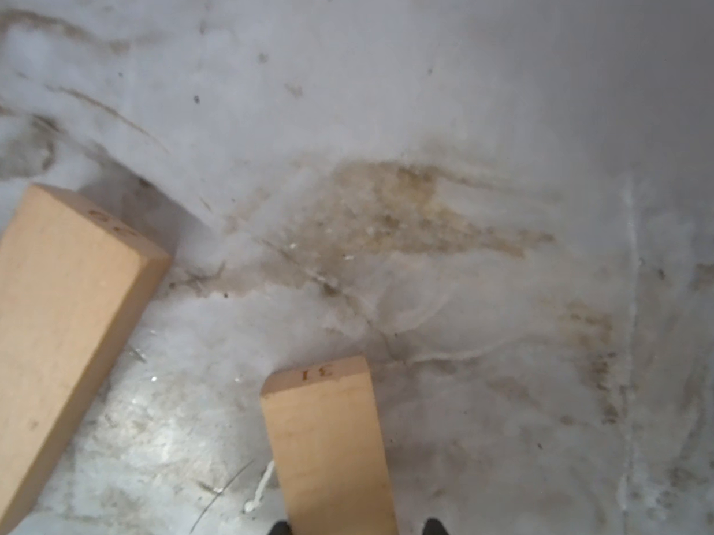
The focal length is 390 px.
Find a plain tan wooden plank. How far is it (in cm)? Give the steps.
Location: (318, 401)
Opposite edges: (293, 531), (393, 510)
Apparent span = √((393 - 293)² + (531 - 510)²) = 102 px
Real span ≈ 2.4 cm
Depth = focal length × real span / apparent span = 390 × 2.4 / 102 = 9.2 cm
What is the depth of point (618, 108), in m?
0.094
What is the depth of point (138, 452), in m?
0.099
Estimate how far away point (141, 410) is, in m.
0.097
